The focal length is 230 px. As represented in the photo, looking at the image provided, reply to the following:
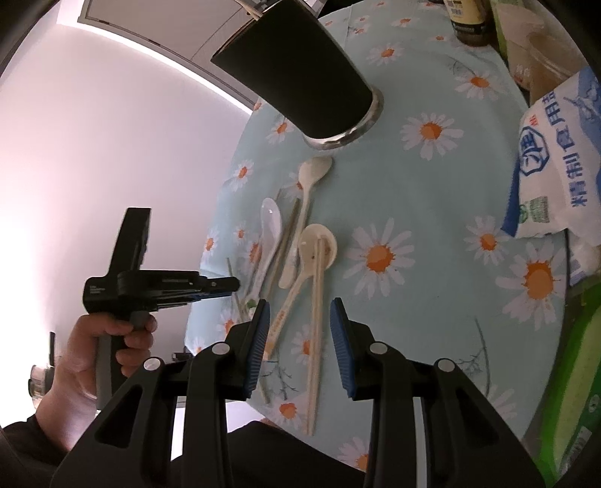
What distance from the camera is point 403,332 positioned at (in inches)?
6.03

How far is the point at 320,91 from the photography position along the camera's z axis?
18.2 centimetres

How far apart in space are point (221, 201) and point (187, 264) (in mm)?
1249

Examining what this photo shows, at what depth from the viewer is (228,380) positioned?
6.7 cm

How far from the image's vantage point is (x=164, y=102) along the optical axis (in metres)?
1.114

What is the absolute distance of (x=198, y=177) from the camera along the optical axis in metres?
1.424

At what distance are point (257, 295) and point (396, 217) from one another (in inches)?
6.80

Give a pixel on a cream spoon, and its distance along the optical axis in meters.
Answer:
(313, 170), 0.243 meters

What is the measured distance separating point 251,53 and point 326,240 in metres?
0.183

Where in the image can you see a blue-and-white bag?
[552,165]

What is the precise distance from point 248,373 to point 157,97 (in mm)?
1706

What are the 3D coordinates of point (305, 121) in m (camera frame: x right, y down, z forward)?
(0.008, -0.140, 0.226)

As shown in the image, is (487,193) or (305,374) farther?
(305,374)

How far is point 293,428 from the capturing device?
7.24 inches

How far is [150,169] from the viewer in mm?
1163

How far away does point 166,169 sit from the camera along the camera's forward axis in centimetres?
124.5

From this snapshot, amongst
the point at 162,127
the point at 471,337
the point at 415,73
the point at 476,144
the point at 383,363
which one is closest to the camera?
the point at 383,363

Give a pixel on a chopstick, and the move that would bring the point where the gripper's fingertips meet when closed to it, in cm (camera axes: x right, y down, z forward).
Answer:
(317,312), offset (1.7, 2.0, 7.2)

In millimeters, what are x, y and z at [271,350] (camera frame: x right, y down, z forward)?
(-28, 107, 225)

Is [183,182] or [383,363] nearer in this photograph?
[383,363]
